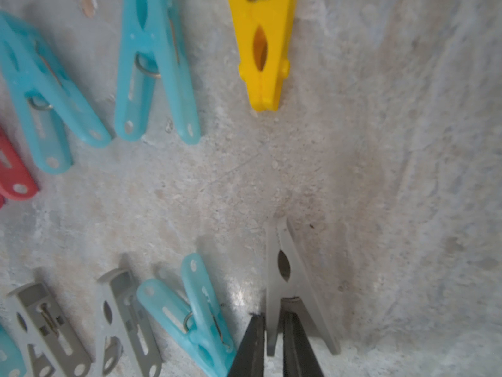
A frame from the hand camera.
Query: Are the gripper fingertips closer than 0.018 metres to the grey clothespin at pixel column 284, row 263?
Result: nope
